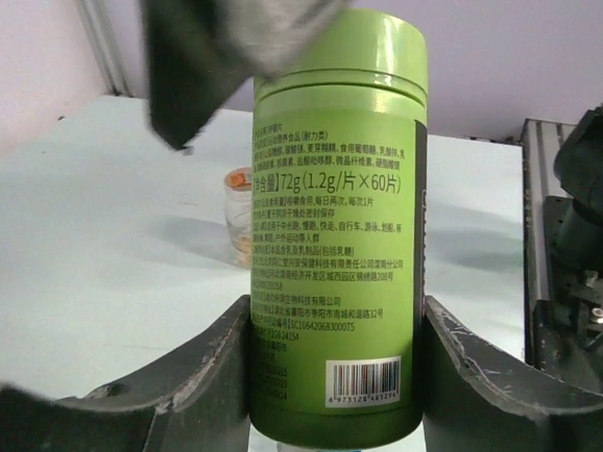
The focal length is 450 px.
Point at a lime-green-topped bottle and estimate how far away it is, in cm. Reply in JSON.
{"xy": [340, 134], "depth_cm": 10.5}
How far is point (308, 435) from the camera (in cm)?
10.8
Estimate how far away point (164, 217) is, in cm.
52.0
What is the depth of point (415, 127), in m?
0.115
